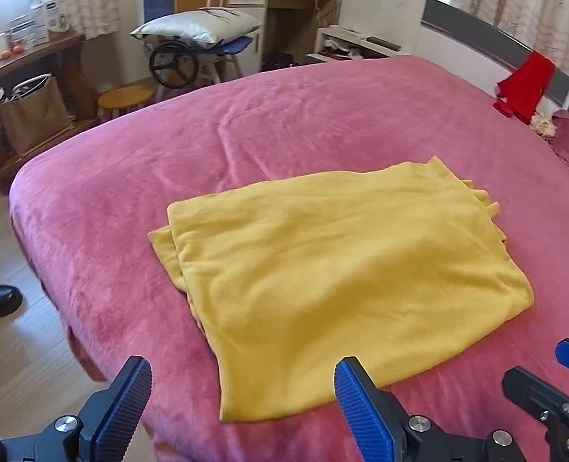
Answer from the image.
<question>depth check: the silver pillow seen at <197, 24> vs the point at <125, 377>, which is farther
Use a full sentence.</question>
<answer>Checking the silver pillow seen at <197, 24> against the point at <125, 377>, the farther from the camera turns out to be the silver pillow seen at <197, 24>.</answer>
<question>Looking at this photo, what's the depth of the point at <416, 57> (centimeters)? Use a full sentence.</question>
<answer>The point at <416, 57> appears at a camera distance of 139.3 centimeters.</answer>
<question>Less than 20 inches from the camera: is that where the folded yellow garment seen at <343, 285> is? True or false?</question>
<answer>True</answer>
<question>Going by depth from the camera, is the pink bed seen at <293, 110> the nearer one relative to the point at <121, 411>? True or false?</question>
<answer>False</answer>
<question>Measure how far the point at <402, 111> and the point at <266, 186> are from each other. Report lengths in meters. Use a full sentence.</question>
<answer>The distance of the point at <402, 111> from the point at <266, 186> is about 0.480 meters.</answer>
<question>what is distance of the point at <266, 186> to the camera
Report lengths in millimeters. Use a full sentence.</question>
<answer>The point at <266, 186> has a depth from the camera of 327 millimeters.</answer>
